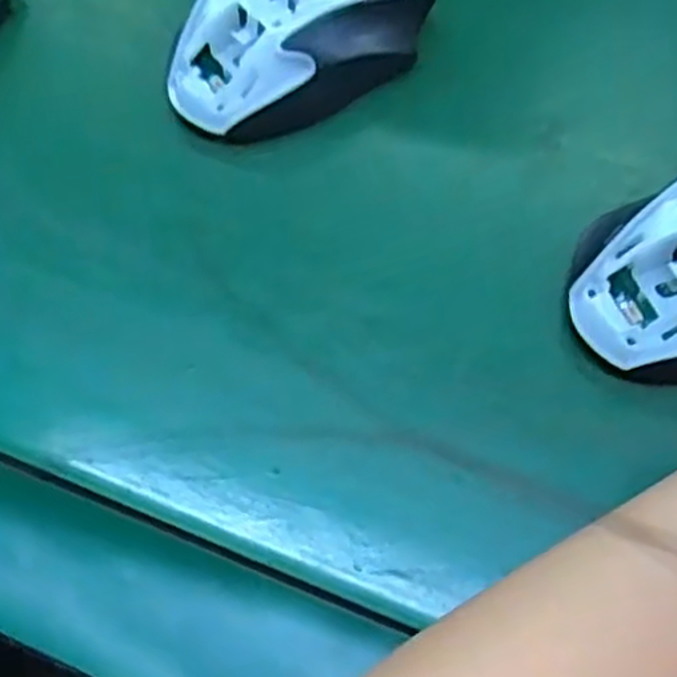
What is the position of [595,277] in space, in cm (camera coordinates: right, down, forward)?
(9.0, -1.9, 32.2)

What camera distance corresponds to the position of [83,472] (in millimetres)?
293

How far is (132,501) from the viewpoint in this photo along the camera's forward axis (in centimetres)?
28.8

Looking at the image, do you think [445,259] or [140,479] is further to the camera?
[445,259]

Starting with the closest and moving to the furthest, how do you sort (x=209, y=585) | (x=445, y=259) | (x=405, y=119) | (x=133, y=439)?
(x=209, y=585)
(x=133, y=439)
(x=445, y=259)
(x=405, y=119)

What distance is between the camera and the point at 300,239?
348 millimetres

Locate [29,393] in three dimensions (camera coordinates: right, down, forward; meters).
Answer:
(-0.108, 0.021, 0.311)

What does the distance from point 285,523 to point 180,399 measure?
0.200 ft

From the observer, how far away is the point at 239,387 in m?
0.32

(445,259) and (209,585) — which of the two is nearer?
(209,585)

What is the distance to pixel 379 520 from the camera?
0.29m

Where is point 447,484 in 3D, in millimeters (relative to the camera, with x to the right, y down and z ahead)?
(36, 50, 295)

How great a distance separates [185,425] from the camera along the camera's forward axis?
0.31m

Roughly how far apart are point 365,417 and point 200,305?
0.08 m

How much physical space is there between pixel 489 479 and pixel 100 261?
168mm

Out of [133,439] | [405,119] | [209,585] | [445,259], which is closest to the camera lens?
[209,585]

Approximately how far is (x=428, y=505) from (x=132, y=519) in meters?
0.10

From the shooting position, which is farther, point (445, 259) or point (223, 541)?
point (445, 259)

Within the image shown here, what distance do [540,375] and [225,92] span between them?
166 millimetres

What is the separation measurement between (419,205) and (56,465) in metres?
0.17

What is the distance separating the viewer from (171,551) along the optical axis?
275 mm

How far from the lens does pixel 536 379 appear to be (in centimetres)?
31.6

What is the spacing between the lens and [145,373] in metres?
0.32
